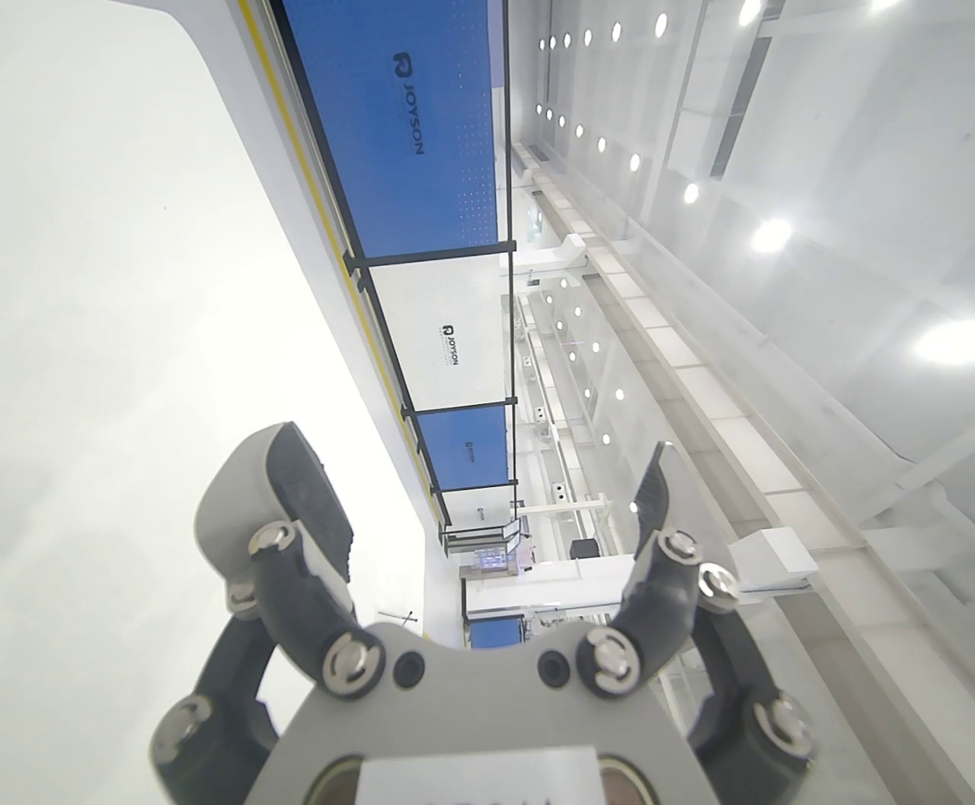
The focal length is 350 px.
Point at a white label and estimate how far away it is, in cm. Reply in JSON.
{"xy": [533, 775], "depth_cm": 4.4}
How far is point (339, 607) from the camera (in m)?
0.074
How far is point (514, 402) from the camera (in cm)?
303.8
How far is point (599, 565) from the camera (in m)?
3.563
